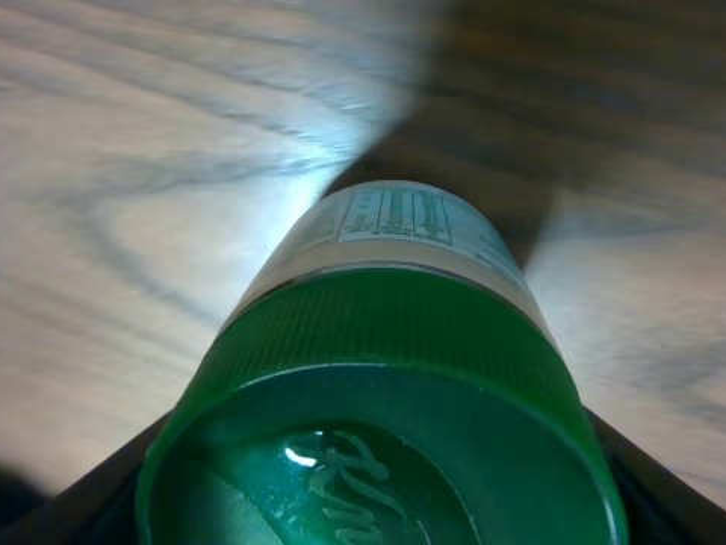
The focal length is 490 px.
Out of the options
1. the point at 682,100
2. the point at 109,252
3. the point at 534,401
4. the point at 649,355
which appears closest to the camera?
the point at 534,401

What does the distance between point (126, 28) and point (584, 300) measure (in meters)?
0.145

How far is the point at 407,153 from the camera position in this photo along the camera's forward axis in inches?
5.07

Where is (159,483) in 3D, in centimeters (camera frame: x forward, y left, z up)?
(6.5, 2.7, -2.8)

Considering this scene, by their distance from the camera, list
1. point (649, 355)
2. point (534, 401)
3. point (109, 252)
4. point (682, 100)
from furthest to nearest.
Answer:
point (109, 252)
point (649, 355)
point (682, 100)
point (534, 401)

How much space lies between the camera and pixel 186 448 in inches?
2.44

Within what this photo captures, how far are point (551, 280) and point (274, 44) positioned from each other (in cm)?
9.6

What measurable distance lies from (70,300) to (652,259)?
0.629 ft

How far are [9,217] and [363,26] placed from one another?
139 mm

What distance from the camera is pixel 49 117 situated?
149 mm

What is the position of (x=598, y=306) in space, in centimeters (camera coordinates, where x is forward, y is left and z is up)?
(13.5, -6.5, -0.9)

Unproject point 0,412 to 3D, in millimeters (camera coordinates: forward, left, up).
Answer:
(223, 165, -64)

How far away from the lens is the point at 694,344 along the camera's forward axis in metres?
0.134

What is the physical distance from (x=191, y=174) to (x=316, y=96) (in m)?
0.046

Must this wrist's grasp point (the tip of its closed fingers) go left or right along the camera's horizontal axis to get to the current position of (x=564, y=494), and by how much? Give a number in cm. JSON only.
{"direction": "right", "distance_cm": 2.4}

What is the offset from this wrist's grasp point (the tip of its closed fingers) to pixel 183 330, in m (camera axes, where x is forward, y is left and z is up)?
(0.079, 0.064, 0.014)

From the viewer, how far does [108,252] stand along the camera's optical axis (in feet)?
0.546

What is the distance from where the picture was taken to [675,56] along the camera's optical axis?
0.348ft

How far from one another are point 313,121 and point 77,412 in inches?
6.60

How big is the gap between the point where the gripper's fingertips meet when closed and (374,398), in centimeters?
4.2

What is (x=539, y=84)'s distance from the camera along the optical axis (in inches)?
4.51

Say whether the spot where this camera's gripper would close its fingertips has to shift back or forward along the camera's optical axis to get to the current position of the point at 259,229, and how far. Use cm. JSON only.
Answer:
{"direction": "forward", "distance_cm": 5.4}

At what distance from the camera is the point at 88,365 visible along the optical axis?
0.195 meters

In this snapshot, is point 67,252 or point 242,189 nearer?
point 242,189

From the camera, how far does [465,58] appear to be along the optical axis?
116mm

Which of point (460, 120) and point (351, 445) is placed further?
point (460, 120)

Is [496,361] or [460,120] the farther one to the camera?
[460,120]
